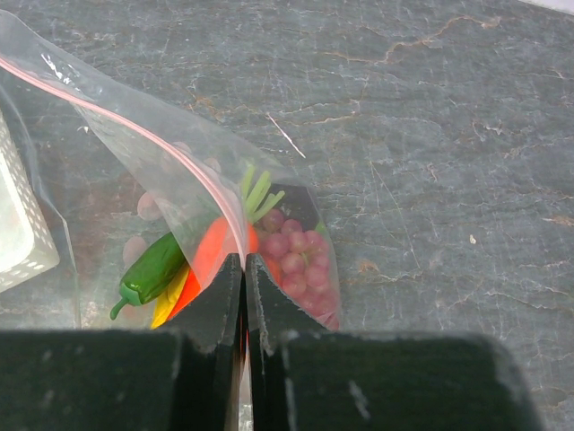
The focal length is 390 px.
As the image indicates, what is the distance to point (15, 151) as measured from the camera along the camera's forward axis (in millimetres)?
370

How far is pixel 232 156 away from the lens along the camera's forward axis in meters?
0.41

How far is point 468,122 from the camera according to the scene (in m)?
0.49

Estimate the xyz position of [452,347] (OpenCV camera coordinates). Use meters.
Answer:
(0.014, 0.011, 0.035)

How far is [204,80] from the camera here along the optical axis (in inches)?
17.55

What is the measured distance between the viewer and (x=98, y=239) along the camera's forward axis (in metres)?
0.36

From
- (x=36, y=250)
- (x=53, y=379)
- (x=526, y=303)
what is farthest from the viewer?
(x=526, y=303)

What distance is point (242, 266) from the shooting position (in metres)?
0.13

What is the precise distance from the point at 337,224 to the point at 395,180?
88 mm

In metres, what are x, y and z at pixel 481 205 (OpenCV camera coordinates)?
(0.214, -0.011, 0.453)

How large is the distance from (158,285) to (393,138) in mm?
321

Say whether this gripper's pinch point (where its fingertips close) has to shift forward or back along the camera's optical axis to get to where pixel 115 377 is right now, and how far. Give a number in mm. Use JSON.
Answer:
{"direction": "back", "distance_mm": 118}

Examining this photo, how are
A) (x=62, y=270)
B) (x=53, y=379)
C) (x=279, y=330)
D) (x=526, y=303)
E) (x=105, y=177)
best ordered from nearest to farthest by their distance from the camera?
(x=53, y=379)
(x=279, y=330)
(x=62, y=270)
(x=105, y=177)
(x=526, y=303)

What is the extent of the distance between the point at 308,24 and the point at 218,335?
0.50 metres

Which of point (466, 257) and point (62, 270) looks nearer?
point (62, 270)

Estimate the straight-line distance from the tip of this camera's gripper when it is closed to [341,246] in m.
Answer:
0.27

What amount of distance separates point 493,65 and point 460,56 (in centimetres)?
4.5

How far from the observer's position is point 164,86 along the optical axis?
1.423 feet

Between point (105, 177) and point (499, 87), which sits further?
point (499, 87)

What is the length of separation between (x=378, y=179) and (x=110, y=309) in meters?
0.31

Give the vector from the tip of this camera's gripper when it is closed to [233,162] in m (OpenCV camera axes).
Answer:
(-0.040, -0.073, 0.258)

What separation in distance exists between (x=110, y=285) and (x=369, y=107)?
348mm

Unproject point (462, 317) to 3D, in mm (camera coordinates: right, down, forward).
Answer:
(174, 102, 405)

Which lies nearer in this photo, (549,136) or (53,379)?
(53,379)

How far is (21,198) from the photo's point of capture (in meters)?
0.31

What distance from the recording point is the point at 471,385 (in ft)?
0.11

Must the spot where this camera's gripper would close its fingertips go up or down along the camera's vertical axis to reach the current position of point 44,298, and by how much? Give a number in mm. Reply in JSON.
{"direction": "down", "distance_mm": 60}
